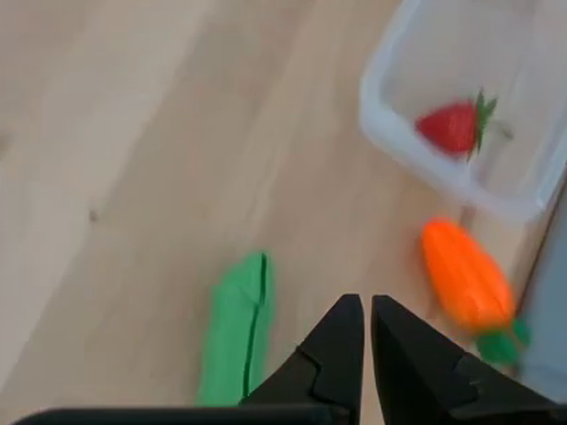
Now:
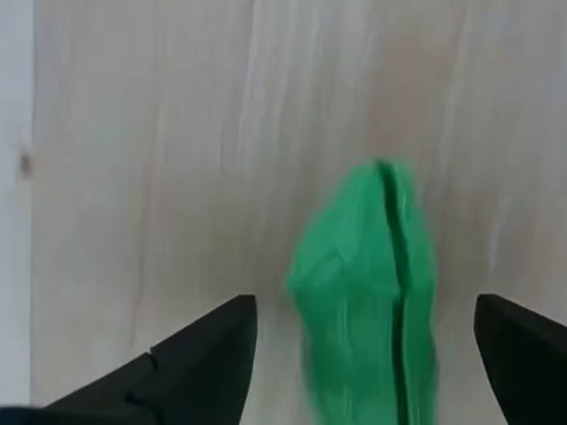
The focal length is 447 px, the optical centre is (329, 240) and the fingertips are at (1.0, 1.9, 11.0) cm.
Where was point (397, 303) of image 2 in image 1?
[256, 306]
